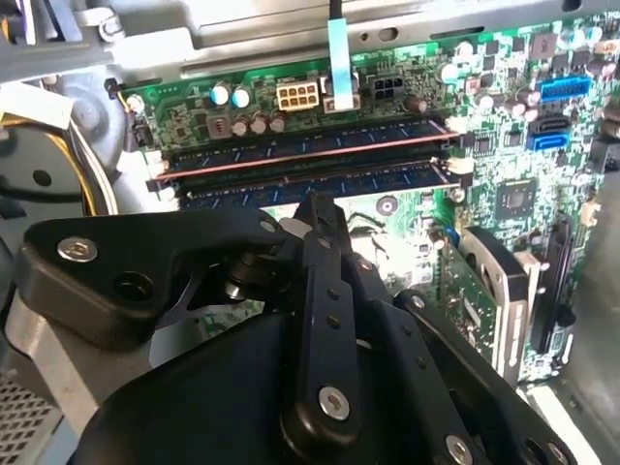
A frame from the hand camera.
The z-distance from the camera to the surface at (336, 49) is 0.16 meters.
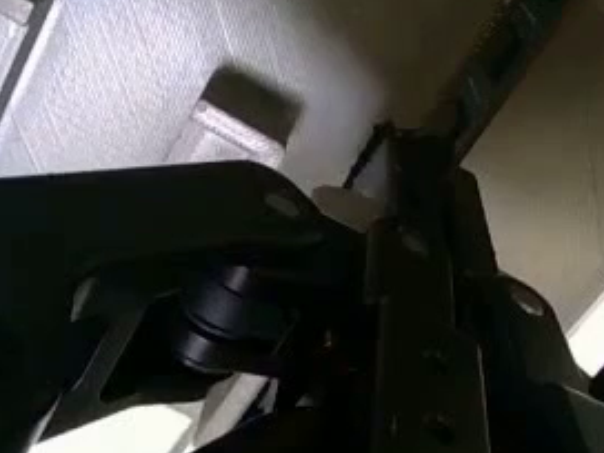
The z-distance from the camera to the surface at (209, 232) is 0.10 meters.
